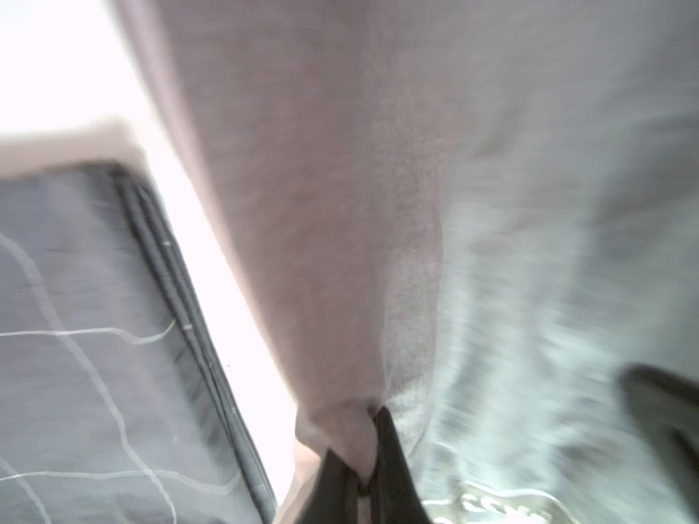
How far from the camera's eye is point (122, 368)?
0.149m

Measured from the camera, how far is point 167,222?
5.32 inches

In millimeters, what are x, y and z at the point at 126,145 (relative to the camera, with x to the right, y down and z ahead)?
(-91, -45, 124)

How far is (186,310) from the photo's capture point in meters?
0.144

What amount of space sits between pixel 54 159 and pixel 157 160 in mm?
44

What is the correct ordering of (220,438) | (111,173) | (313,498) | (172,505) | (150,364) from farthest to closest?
(172,505) → (220,438) → (150,364) → (111,173) → (313,498)

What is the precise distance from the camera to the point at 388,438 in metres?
0.077

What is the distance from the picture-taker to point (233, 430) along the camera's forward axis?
174 millimetres

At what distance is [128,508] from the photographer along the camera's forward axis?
19.9cm

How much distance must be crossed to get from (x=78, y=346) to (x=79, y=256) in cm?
5.1

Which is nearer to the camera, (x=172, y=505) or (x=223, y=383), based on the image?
(x=223, y=383)

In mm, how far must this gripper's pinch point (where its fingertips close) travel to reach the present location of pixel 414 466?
79

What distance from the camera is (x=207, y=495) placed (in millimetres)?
182

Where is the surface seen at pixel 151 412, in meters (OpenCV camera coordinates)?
(-0.102, 0.073, 0.158)

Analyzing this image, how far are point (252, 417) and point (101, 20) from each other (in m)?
0.185

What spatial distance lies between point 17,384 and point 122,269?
0.349 feet

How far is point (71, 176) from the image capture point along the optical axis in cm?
10.8

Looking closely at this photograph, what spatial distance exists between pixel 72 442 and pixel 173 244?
0.136 m

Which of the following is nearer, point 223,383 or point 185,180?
point 185,180

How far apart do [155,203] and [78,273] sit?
4.0cm

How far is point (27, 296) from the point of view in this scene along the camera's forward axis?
0.137m

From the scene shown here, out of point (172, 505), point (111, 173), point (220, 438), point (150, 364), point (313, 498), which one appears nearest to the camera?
point (313, 498)

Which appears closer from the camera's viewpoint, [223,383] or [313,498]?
[313,498]

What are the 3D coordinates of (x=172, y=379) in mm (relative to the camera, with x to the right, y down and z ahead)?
(-84, 52, 144)

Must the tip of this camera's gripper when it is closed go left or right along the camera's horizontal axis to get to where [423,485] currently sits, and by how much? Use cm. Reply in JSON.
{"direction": "right", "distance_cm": 3.5}

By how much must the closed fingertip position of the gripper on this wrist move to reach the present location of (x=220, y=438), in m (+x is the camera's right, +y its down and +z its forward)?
(-0.075, 0.041, 0.069)

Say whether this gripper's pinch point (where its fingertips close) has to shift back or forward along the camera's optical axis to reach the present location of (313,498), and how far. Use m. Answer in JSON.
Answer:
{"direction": "back", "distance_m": 0.034}
